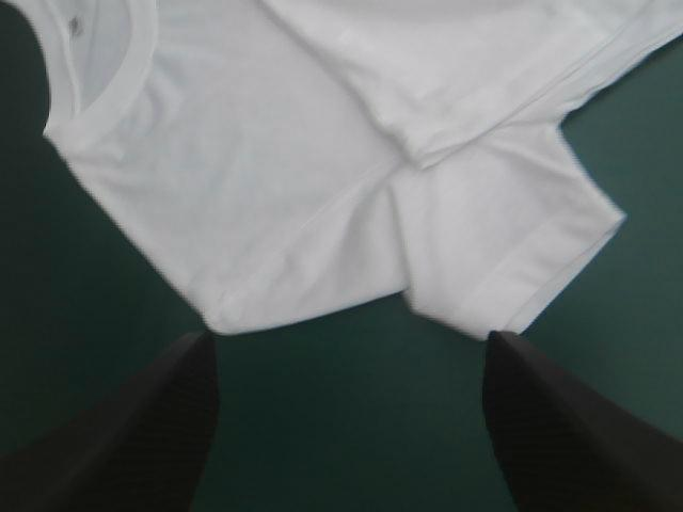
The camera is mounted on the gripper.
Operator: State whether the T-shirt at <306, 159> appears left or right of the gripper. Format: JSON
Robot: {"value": "left"}
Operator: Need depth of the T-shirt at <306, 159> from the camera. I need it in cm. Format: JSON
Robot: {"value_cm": 32.5}
